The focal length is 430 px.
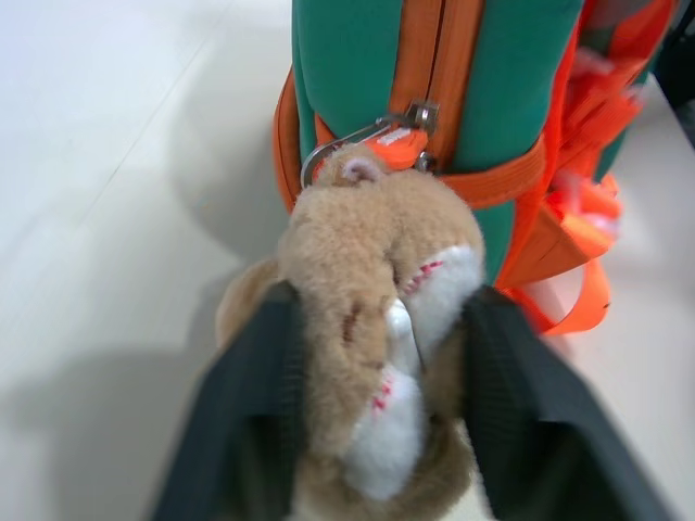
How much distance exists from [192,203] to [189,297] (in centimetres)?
7.2

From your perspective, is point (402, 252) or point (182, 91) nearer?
point (402, 252)

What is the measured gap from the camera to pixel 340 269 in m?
0.082

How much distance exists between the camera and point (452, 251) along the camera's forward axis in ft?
0.280

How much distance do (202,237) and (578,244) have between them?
203 mm

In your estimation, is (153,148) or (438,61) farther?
(153,148)

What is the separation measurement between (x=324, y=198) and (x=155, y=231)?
0.207m

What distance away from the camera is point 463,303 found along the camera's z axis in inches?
3.32

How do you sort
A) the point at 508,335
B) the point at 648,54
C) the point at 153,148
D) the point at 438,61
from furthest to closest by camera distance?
the point at 153,148 > the point at 648,54 > the point at 438,61 > the point at 508,335

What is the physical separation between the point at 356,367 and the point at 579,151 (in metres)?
0.183

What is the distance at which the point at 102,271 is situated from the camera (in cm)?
24.9

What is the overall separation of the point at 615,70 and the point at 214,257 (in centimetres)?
22.6

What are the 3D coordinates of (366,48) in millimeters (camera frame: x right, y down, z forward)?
(5, -54, 108)

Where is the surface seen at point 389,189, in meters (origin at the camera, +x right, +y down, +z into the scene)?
(0.009, -0.016, 0.096)

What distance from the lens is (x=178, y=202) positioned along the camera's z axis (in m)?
0.279

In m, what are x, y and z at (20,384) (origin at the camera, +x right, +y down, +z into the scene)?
(-0.161, 0.061, 0.209)

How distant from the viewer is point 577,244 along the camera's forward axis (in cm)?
17.7

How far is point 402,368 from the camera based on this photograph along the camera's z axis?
8.1cm

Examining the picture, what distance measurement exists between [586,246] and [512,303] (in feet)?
0.413

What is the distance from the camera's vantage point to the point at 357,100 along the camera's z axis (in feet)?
0.375

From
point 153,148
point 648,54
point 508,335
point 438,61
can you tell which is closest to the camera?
point 508,335

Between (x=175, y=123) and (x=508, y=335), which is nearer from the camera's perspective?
(x=508, y=335)

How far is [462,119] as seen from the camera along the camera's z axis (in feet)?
0.372
